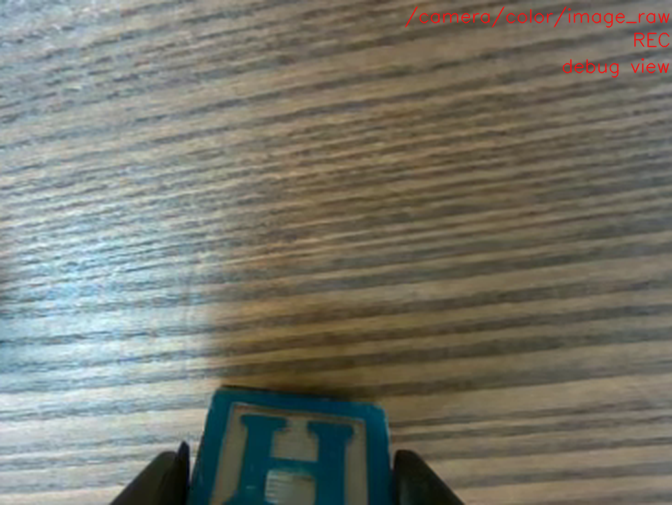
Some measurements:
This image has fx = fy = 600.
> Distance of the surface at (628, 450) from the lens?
11.0 cm
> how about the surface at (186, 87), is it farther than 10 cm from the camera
no
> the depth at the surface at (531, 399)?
10.4 cm
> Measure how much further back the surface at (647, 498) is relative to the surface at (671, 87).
4.2 cm
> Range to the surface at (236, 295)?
9.3 cm
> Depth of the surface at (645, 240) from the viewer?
8.7 cm
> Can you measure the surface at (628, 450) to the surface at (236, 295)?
7.5 cm
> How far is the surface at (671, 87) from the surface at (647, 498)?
8.1 cm
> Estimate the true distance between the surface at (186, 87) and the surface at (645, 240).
6.6 cm
